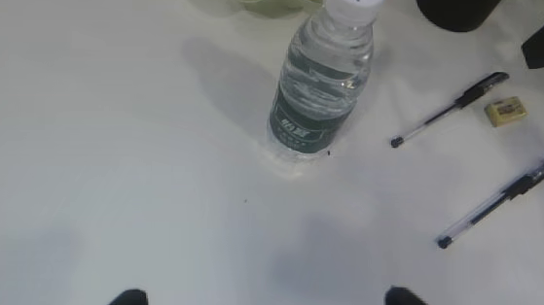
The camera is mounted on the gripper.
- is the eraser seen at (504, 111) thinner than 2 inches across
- yes
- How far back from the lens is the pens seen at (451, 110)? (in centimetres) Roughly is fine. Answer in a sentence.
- In camera coordinates, the pens seen at (451, 110) has a depth of 46 centimetres.
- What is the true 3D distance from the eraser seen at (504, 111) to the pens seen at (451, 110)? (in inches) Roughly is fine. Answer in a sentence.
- The actual distance between the eraser seen at (504, 111) and the pens seen at (451, 110) is close to 2 inches.
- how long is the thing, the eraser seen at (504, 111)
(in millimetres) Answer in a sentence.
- The estimated length of the eraser seen at (504, 111) is 34 millimetres.
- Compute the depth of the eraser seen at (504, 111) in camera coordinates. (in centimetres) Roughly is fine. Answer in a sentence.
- The z-distance from the camera to the eraser seen at (504, 111) is 46 centimetres.
